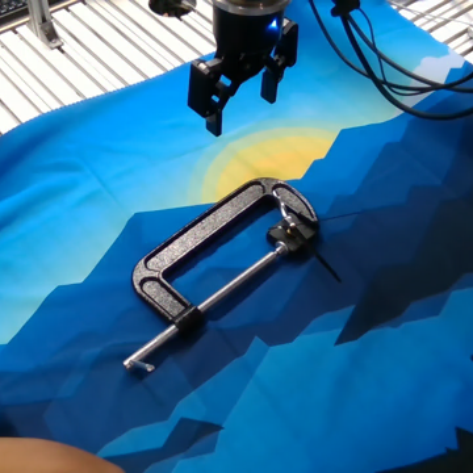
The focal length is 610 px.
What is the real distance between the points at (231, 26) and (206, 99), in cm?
8.2
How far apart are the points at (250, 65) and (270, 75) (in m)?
0.078
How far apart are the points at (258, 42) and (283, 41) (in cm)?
8.7
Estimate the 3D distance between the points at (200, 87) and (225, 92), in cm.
3.4
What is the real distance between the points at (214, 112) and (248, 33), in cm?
10.7
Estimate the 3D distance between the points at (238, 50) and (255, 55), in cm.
3.2
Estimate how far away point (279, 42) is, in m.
0.717
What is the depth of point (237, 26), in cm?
61.3
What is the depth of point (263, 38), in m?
0.625
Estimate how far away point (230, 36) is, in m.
0.625
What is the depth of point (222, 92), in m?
0.674
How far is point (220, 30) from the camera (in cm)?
63.2
